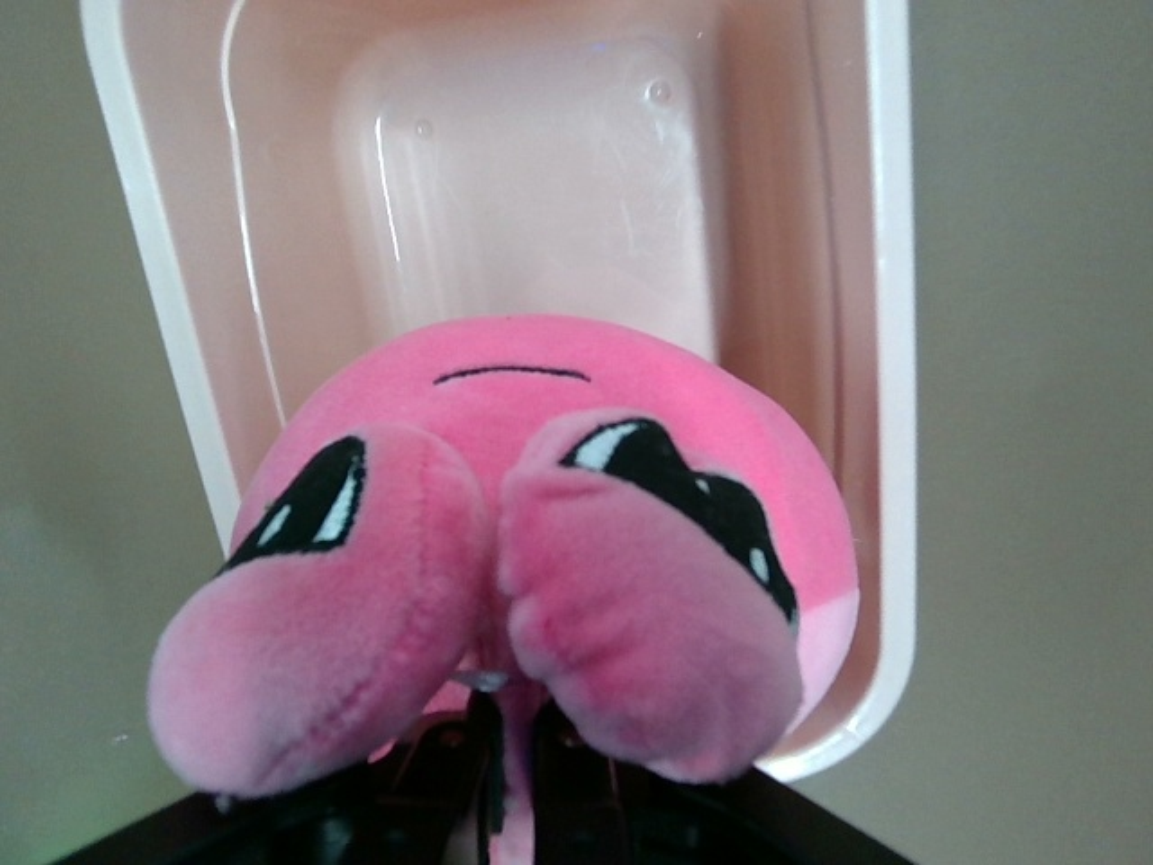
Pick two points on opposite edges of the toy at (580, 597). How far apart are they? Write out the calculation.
True size ≈ 15.1 cm
Endpoints: (239, 517), (842, 659)
Size in pixels = sqrt((842 - 239)^2 + (659 - 517)^2) = 619 px
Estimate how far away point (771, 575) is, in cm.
11.0
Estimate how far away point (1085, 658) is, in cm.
40.2
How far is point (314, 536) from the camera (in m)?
0.106
